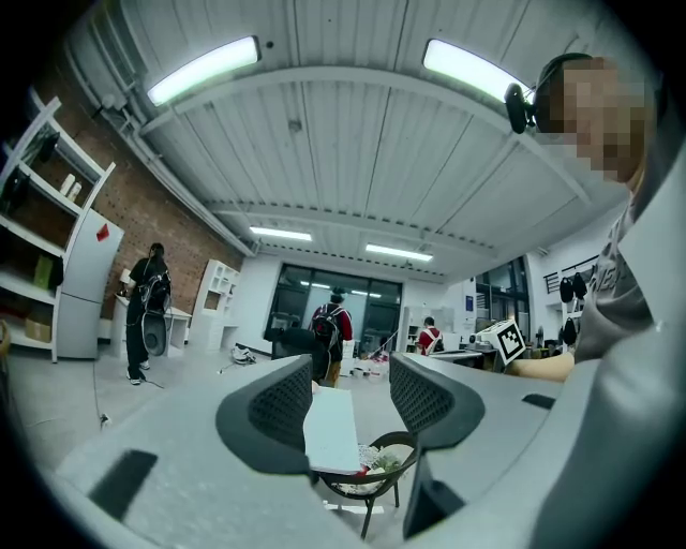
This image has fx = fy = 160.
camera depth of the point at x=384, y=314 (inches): 176
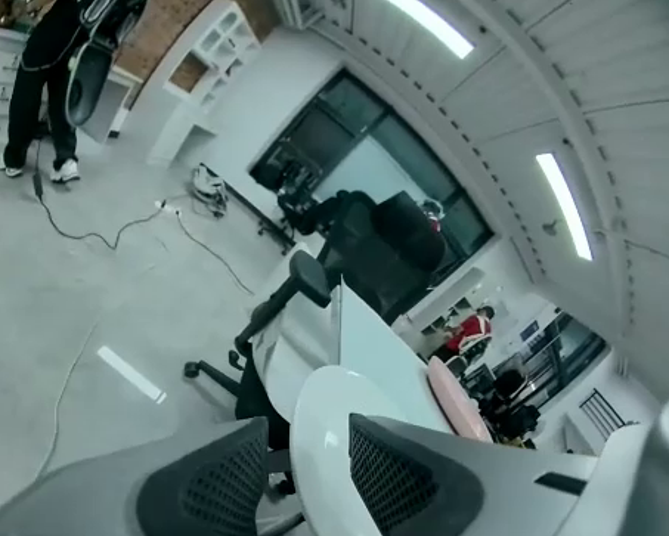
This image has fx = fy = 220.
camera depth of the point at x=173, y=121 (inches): 70
